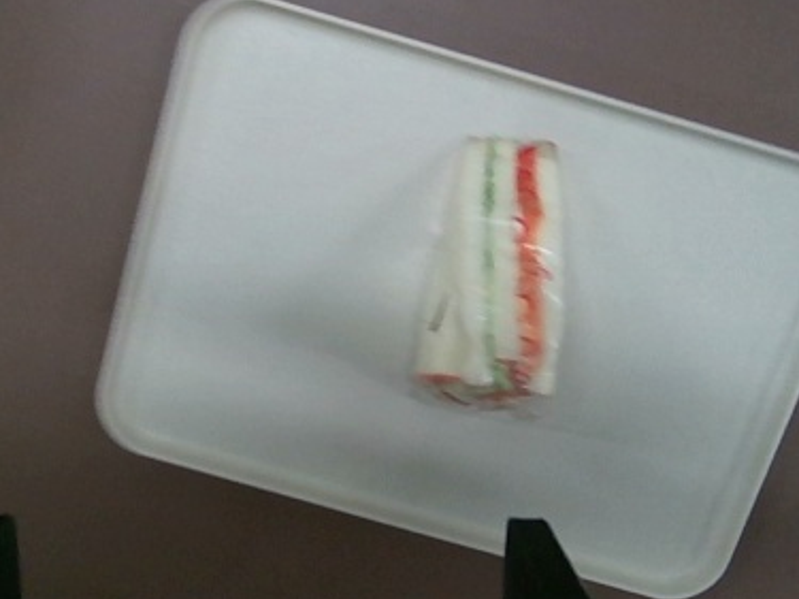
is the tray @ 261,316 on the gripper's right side No
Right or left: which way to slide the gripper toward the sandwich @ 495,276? Should be right.
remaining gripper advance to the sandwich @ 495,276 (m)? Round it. Roughly 0.27 m ahead of the tips.
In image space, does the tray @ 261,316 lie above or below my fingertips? The tray @ 261,316 appears above the fingertips in the frame.
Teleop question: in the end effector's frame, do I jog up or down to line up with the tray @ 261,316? You'd move down.
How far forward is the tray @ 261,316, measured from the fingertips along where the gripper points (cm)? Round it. Looks like 30 cm.
